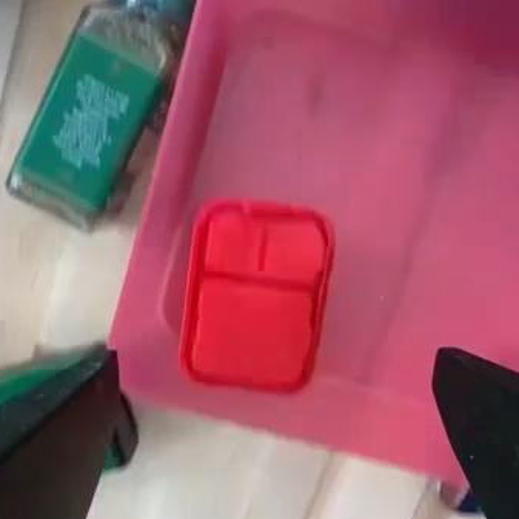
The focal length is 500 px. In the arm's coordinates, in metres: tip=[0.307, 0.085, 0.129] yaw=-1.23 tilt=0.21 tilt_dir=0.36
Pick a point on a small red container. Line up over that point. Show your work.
Small red container: pixel (256, 293)
Where the gripper would land: (263, 315)
Error right in the image ≈ -0.003 m
Error up in the image ≈ 0.007 m
Image right, in the arm's axes = (cos(yaw), sin(yaw)) = (cos(-1.23), sin(-1.23)) = (0.334, -0.942)
Image up, in the arm's axes = (-sin(yaw), cos(yaw)) = (0.942, 0.334)
Move = error right · image right + error up · image up = -0.003 · (0.334, -0.942) + 0.007 · (0.942, 0.334) = (0.006, 0.005) m
New position = tip + move = (0.307, 0.085) + (0.006, 0.005) = (0.313, 0.090) m
Distance to move = √(0.006² + 0.005²) = 0.008 m
Lined up to begin with (within 0.02 m)? 0.008 < 0.02, so yes
